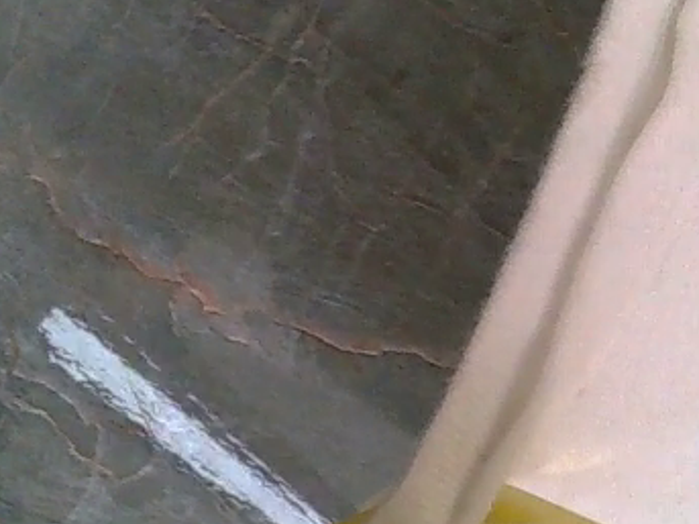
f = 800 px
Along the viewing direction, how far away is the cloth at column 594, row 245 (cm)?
17 cm
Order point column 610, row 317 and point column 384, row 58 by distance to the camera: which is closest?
point column 384, row 58
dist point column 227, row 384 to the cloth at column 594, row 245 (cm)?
8 cm
